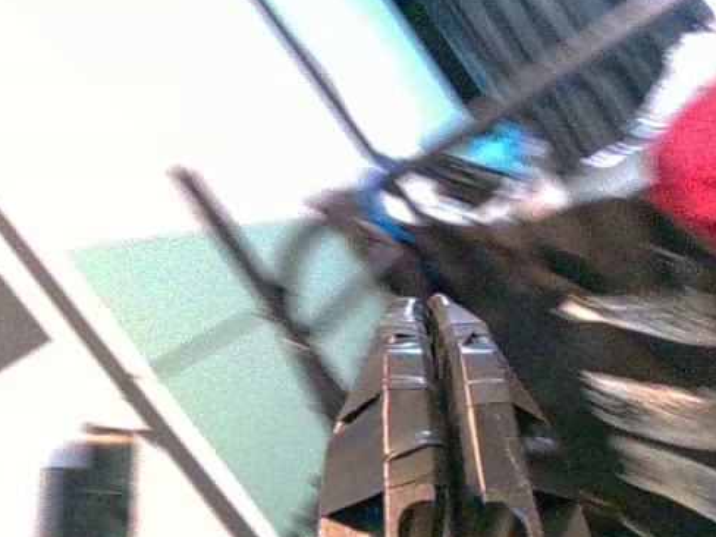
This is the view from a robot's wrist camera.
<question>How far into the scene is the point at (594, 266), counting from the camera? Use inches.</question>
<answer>14.7 inches.</answer>
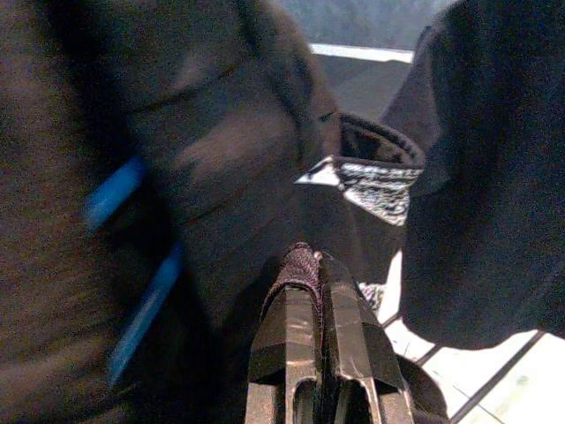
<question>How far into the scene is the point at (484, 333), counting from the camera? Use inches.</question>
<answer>22.1 inches.</answer>
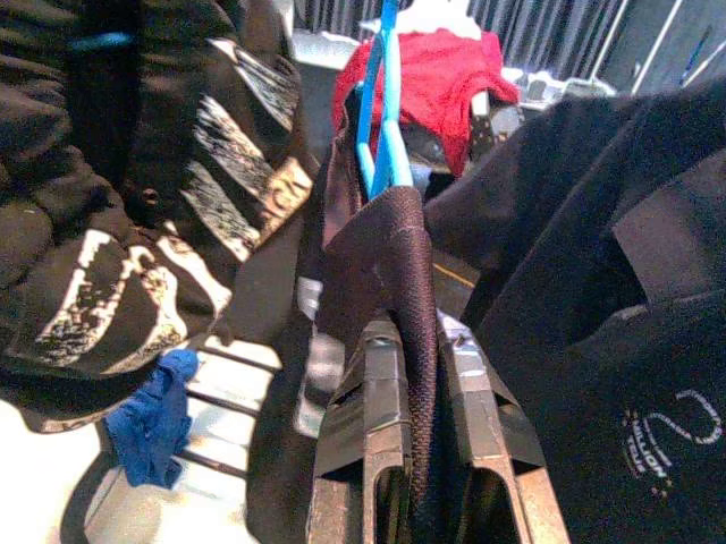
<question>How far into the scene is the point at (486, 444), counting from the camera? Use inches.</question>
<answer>2.6 inches.</answer>
